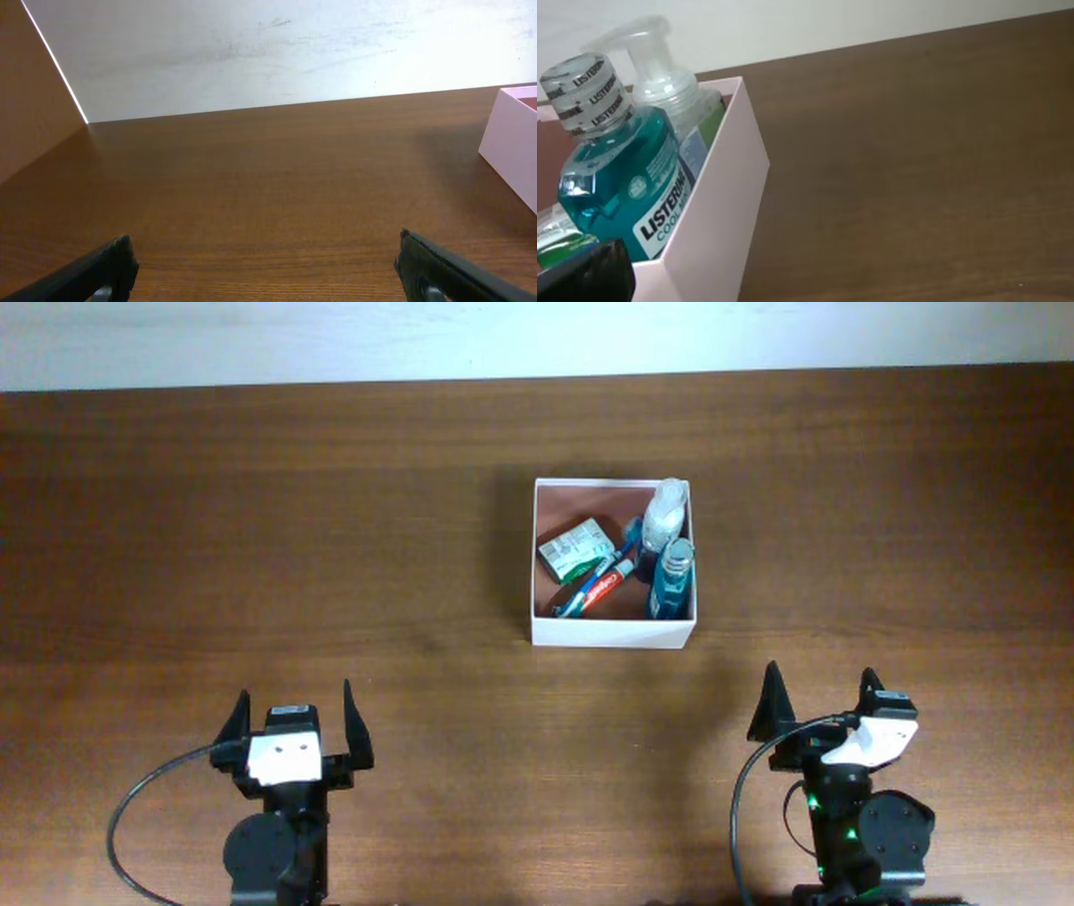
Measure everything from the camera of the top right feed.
Operator: Quick one: lateral offset from the jaws to the mouthwash bottle at (616, 175)? Round it. Don't use digits.
Robot: Eleven centimetres left
Operator: How far does the hand have to reach forward to get level with the mouthwash bottle at (616, 175)? Round it. Don't use digits.
Robot: Eleven centimetres
